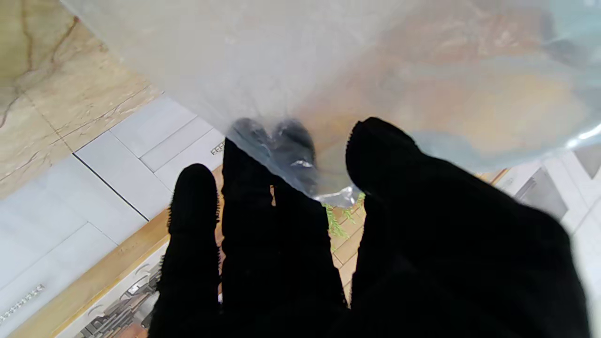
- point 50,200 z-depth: 32.2 centimeters
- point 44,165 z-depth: 29.0 centimeters
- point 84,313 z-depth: 34.6 centimeters
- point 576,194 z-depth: 54.0 centimeters
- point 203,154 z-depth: 38.5 centimeters
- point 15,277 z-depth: 31.6 centimeters
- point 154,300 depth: 37.9 centimeters
